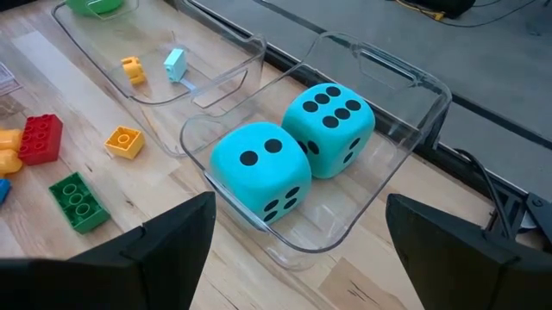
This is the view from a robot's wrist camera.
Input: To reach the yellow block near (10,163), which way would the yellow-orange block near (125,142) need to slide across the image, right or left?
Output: left
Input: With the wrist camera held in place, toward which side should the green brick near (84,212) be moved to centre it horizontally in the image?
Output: right
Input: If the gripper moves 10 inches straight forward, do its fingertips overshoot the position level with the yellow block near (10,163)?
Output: yes
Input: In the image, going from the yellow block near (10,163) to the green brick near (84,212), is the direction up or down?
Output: down
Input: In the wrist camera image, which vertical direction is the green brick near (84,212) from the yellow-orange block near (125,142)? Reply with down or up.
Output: down
